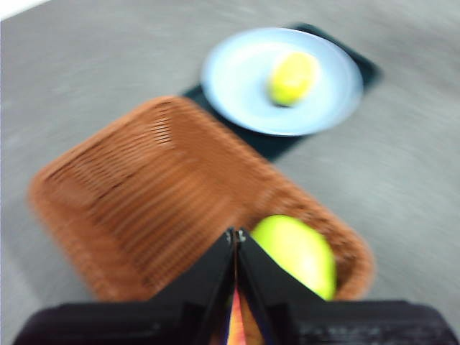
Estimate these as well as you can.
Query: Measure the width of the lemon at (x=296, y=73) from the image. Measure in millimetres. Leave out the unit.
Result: 55
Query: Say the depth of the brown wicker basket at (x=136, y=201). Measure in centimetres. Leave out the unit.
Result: 37.2
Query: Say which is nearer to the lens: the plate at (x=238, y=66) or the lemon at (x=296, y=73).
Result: lemon
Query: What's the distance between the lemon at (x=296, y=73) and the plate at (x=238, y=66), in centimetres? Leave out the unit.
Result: 11.3
